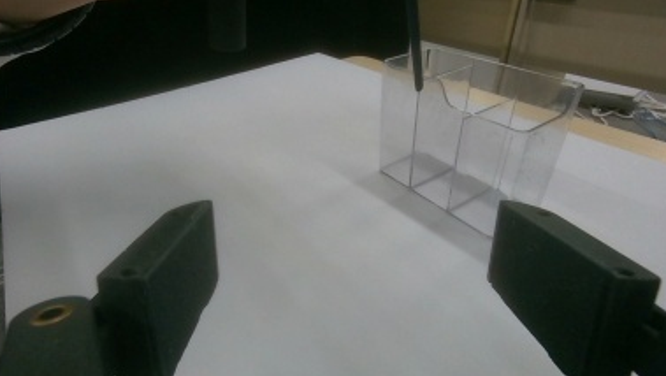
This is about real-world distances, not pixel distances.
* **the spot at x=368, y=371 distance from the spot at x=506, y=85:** 22.4cm
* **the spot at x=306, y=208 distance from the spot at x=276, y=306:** 10.1cm
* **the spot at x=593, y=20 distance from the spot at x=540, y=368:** 169.2cm
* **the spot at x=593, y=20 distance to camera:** 146.7cm
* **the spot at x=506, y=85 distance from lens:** 29.0cm
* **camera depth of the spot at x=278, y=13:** 105.2cm
